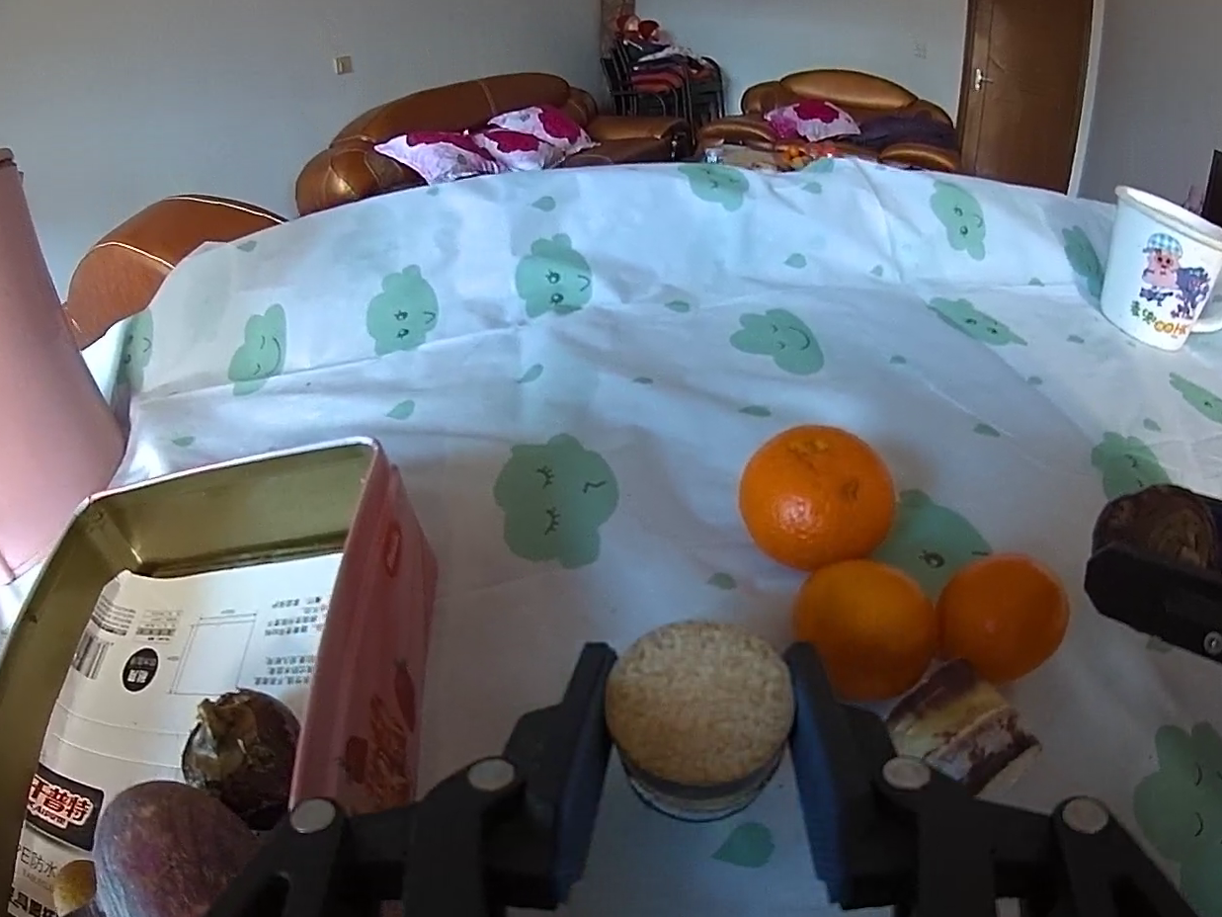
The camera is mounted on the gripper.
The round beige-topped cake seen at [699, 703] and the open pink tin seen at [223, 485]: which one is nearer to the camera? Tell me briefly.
The closer one is the round beige-topped cake.

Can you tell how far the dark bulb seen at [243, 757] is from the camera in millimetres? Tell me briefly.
It's roughly 104 millimeters from the lens.

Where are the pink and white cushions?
The cushions are on the brown sofas in the background.

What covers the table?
A white tablecloth with green cartoon patterns

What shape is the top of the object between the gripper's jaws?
Its top is round.

